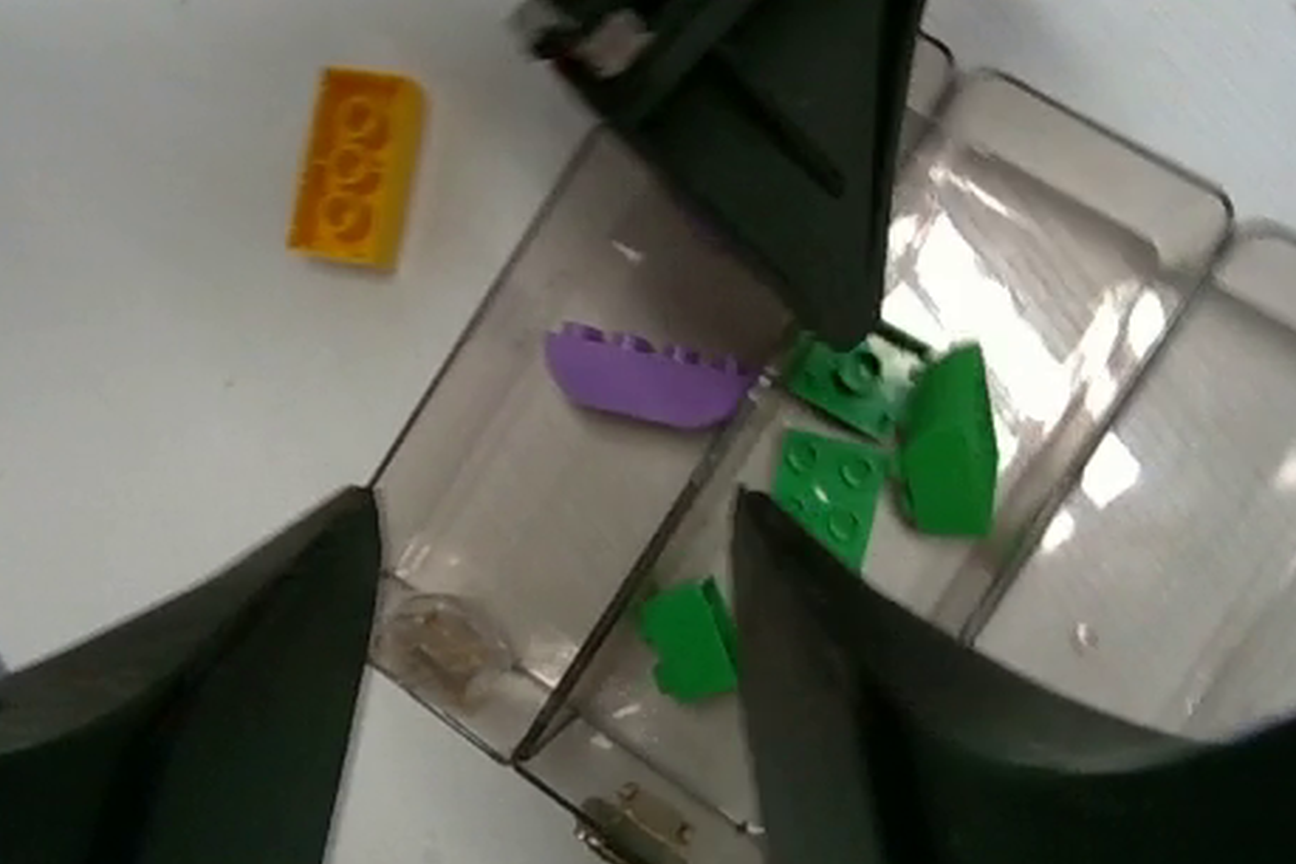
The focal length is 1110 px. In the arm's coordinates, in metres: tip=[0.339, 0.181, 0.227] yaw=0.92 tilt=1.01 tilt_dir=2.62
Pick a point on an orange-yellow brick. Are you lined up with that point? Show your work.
Orange-yellow brick: at (360, 162)
Spot straight below the gripper: (710, 514)
Error right in the image ≈ -0.118 m
Error up in the image ≈ 0.117 m
Image right, in the arm's axes = (cos(yaw), sin(yaw)) = (cos(0.92), sin(0.92)) = (0.606, 0.796)
Image up, in the arm's axes = (-sin(yaw), cos(yaw)) = (-0.796, 0.606)
Move = error right * image right + error up * image up = -0.118 * (0.606, 0.796) + 0.117 * (-0.796, 0.606) = (-0.165, -0.023) m
New position = tip + move = (0.339, 0.181) + (-0.165, -0.023) = (0.174, 0.158) m
Distance to move = sqrt((-0.165)^2 + (-0.023)^2) = 0.167 m
Lined up (within 0.02 m)? 0.167 >= 0.02, so no
